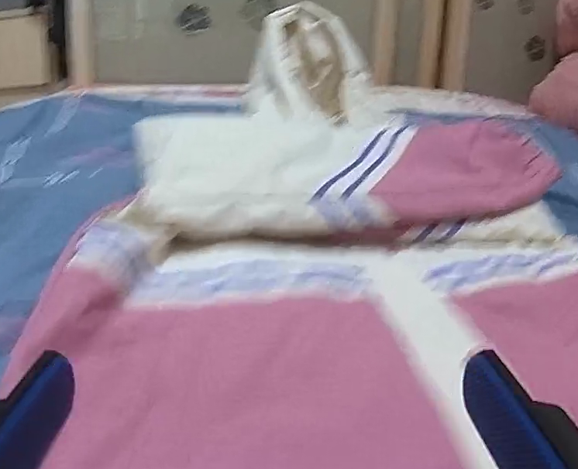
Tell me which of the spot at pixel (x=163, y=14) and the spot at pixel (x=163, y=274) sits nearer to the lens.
The spot at pixel (x=163, y=274), it seems.
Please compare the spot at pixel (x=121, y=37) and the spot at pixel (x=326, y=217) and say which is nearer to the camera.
The spot at pixel (x=326, y=217) is in front.
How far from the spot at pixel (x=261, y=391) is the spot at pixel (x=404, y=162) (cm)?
roughly 32.1 cm
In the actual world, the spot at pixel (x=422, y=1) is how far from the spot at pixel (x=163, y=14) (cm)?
It's about 68.9 cm.
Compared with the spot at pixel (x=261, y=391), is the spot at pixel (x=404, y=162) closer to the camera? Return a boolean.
false
